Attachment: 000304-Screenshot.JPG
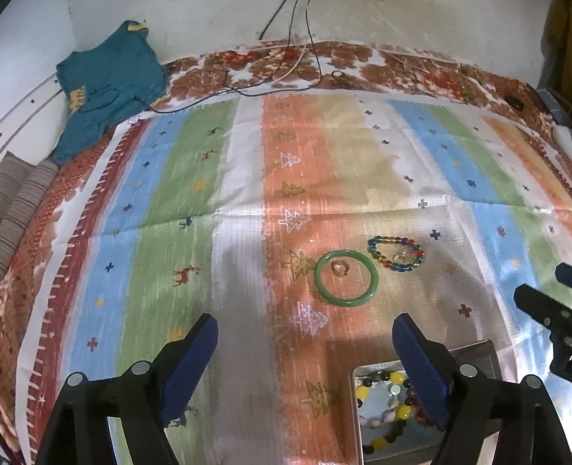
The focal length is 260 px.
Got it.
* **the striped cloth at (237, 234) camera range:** 32.4cm.
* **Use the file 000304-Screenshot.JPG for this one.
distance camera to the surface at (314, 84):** 62.7cm.
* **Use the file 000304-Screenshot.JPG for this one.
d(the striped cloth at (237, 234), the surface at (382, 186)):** 22.7cm.
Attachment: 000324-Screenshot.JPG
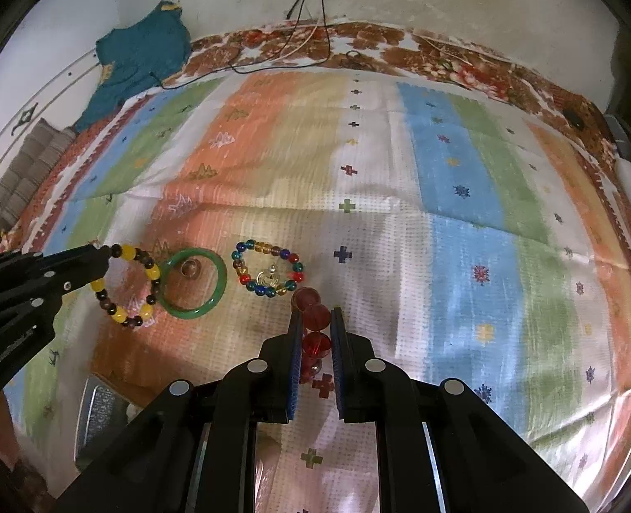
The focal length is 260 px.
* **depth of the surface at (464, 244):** 22.6cm.
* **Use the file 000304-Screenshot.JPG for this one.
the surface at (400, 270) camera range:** 28.7cm.
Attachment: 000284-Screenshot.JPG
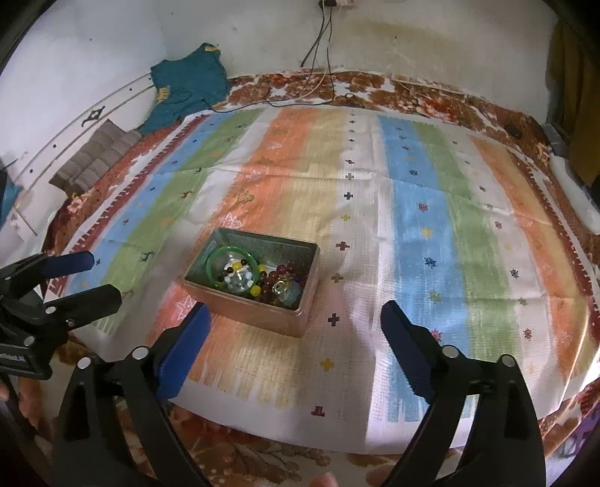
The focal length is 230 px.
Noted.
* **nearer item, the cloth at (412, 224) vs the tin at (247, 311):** The tin.
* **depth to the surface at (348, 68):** 81.6cm.
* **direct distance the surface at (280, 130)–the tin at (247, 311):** 52.3cm.
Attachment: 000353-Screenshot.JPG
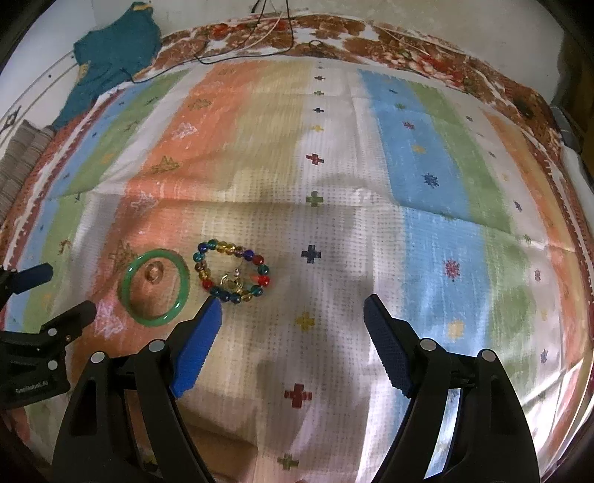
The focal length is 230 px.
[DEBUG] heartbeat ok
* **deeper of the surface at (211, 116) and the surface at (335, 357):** The surface at (211, 116).
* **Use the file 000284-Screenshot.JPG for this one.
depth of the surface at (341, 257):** 32.2cm.
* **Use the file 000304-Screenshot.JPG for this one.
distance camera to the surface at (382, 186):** 37.1cm.
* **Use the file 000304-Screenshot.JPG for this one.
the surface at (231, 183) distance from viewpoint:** 38.5cm.
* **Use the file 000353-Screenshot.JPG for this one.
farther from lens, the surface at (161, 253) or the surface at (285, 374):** The surface at (161, 253).
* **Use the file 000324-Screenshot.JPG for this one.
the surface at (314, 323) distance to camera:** 12.2cm.
